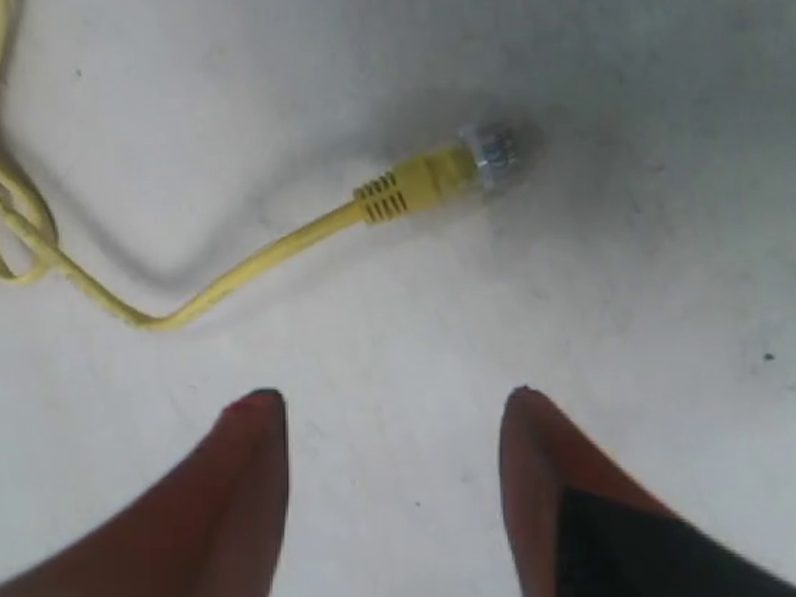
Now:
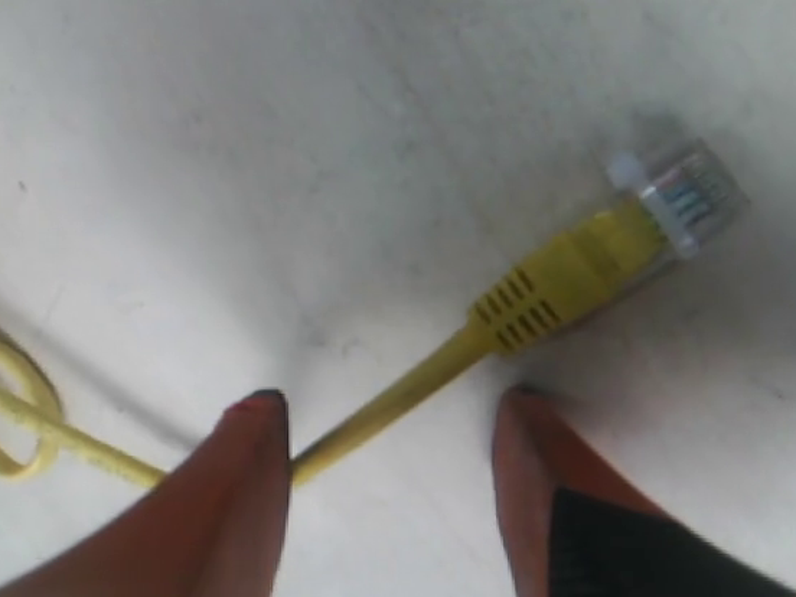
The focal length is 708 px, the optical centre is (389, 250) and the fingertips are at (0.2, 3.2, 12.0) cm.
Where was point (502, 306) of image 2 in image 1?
[375, 191]
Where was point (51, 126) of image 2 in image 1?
[112, 33]
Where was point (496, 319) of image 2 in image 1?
[369, 199]
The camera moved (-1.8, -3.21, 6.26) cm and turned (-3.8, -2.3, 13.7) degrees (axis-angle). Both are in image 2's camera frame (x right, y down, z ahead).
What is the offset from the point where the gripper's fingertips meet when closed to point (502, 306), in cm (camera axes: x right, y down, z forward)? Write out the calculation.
Match in image 1: (375, 191)
Lens distortion: small
With the camera's turn undone = (375, 191) rotated by (3.8, 2.3, -13.7) degrees = (384, 146)
Shift in y = 146 - 306 = -160 px
Pixels from centre = 146 - 250 = -104 px
Depth = (focal length * move down - pixels from centre * move ahead) / shift = (708 * (-3.21) - (-104) * 6.26) / (-160) = (-2272.68 - (-651.04)) / (-160) = -1621.64 / (-160) = 10.1 cm
Right of the camera = (x - centre x) * depth / focal length = (502 - 389) * 10.1 / 708 = 1.6 cm
Down from the camera = (y - centre y) * depth / focal length = (306 - 250) * 10.1 / 708 = 0.8 cm
From the fingertips = (right, down, depth) - fingertips = (1.6, 0.8, 10.1) - (0.2, 3.2, 12.0) = (1.4, -2.4, -1.9) cm
Between the fingers? no
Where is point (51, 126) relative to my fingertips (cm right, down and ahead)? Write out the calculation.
Match in image 1: (112, 33)
Lens distortion: small
With the camera's turn undone = (112, 33) rotated by (3.8, 2.3, -13.7) degrees = (90, 54)
Shift in y = 54 - 126 = -72 px
Pixels from centre = 54 - 250 = -196 px
Depth = (focal length * move down - pixels from centre * move ahead) / shift = (708 * (-3.21) - (-196) * 6.26) / (-72) = (-2272.68 - (-1226.96)) / (-72) = -1045.72 / (-72) = 14.5 cm
Right of the camera = (x - centre x) * depth / focal length = (51 - 389) * 14.5 / 708 = -6.9 cm
Down from the camera = (y - centre y) * depth / focal length = (126 - 250) * 14.5 / 708 = -2.5 cm
From the fingertips = (right, down, depth) - fingertips = (-6.9, -2.5, 14.5) - (0.2, 3.2, 12.0) = (-7.1, -5.7, 2.5) cm
Between the fingers? no
